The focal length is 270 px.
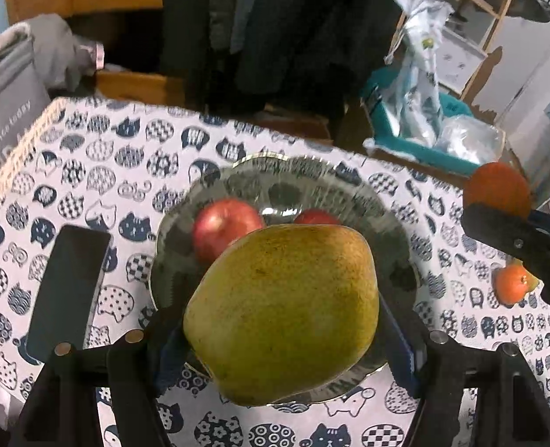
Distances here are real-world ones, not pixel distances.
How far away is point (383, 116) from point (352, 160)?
21.1 cm

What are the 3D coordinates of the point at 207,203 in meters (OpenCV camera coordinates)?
(-0.076, -0.022, 0.296)

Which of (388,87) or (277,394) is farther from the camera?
(388,87)

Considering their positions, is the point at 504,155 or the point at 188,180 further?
the point at 504,155

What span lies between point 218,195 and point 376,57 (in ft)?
1.45

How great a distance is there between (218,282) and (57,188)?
0.33 metres

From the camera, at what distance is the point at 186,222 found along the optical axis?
0.907 feet

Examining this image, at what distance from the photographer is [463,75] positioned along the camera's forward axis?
55.9cm

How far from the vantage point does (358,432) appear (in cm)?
19.2

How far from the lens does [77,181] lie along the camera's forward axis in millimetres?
277

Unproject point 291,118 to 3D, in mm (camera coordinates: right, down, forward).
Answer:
(47, -307, 748)

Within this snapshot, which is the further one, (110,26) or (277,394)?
(110,26)

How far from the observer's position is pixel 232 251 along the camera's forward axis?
9.1 centimetres

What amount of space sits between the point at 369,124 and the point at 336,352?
0.53m

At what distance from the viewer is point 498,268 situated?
13.17 inches

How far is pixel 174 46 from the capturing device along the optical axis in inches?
17.57

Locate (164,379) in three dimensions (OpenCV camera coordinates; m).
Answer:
(-0.034, 0.049, 0.069)

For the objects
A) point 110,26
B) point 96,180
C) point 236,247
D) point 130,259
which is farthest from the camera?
point 110,26

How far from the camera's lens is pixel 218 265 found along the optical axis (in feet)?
0.29

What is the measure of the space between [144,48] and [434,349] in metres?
0.91

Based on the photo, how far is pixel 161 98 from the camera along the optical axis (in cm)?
66.6

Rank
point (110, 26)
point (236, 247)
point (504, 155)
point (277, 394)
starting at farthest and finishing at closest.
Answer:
point (504, 155), point (110, 26), point (236, 247), point (277, 394)

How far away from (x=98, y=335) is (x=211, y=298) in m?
0.22
